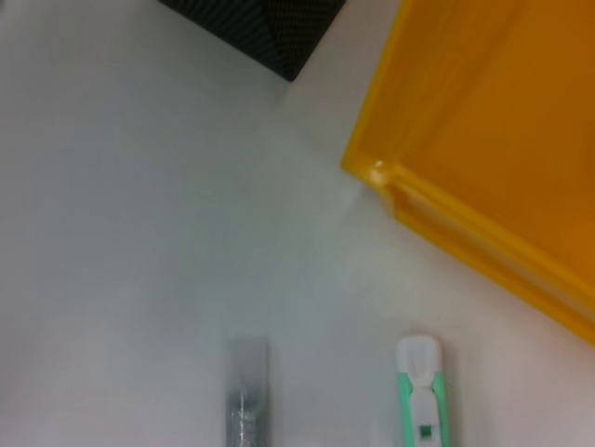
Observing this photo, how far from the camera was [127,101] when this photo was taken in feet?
0.76

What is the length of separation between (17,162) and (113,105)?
0.05 metres

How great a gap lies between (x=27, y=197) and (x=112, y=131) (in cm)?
4.3

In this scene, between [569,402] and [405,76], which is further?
[569,402]

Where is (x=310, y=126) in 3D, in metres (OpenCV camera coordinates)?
(0.002, -0.039, 0.221)

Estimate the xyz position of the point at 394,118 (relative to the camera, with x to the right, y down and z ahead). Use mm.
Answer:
(24, -28, 148)

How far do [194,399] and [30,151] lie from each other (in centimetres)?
12.0

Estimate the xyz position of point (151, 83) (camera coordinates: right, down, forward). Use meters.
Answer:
(-0.062, -0.057, 0.230)

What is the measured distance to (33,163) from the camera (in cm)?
23.1

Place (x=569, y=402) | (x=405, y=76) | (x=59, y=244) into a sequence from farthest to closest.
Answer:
(x=59, y=244), (x=569, y=402), (x=405, y=76)

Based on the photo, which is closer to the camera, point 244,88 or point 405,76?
point 405,76

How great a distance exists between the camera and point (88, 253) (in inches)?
8.78

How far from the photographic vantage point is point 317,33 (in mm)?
217

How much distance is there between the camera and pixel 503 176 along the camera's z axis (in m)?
0.21

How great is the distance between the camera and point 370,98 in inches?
5.20

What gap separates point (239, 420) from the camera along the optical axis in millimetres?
201

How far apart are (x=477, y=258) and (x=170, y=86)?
5.41 inches

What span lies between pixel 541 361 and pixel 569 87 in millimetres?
102

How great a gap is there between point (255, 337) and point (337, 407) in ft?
0.13

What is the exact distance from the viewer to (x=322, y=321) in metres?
0.21

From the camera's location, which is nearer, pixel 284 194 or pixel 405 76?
pixel 405 76

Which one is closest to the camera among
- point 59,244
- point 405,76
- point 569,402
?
point 405,76

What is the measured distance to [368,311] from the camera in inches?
8.25
